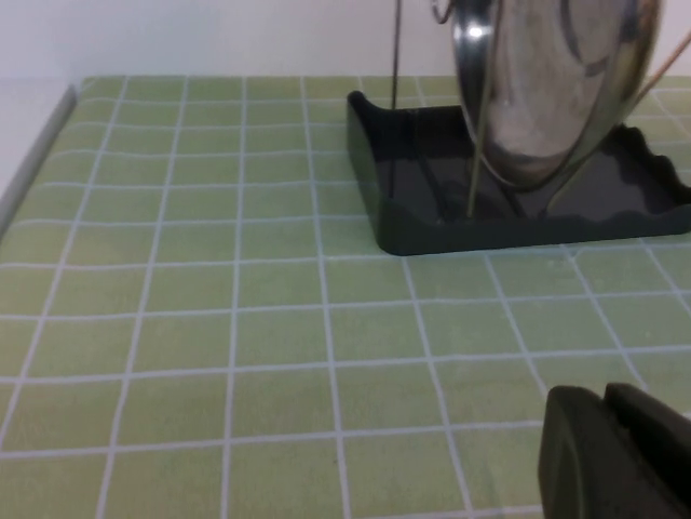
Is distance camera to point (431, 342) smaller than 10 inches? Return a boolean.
False
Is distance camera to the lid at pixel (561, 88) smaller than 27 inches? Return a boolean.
True
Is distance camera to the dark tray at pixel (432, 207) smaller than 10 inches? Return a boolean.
False
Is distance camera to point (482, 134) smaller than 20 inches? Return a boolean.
True
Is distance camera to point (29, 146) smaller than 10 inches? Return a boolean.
False
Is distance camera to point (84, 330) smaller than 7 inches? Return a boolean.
False
